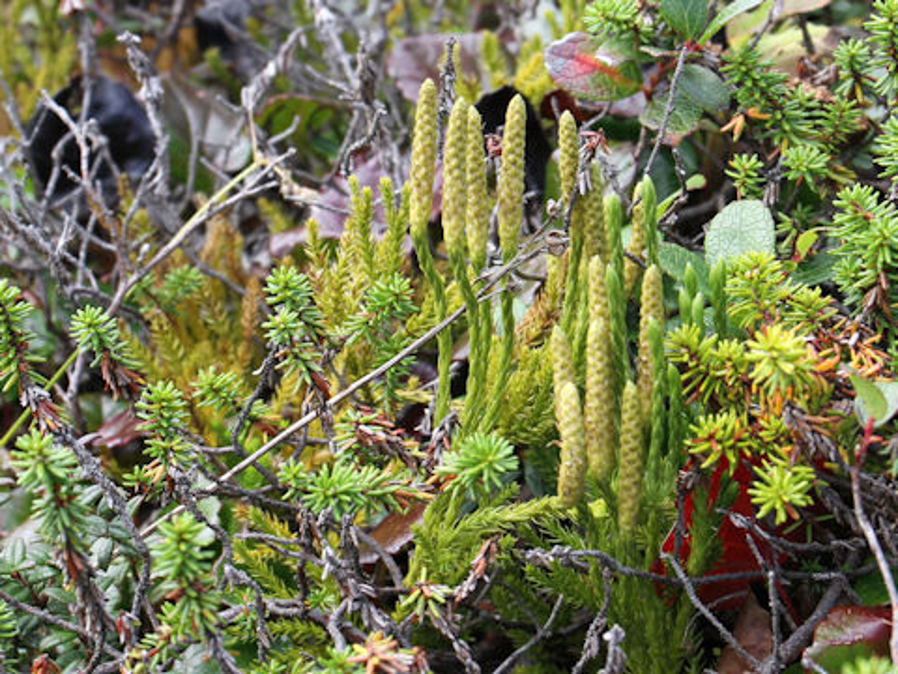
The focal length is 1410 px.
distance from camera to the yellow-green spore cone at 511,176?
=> 23 cm
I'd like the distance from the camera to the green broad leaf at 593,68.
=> 29 cm
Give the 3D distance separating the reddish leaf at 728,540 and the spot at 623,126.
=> 12 cm
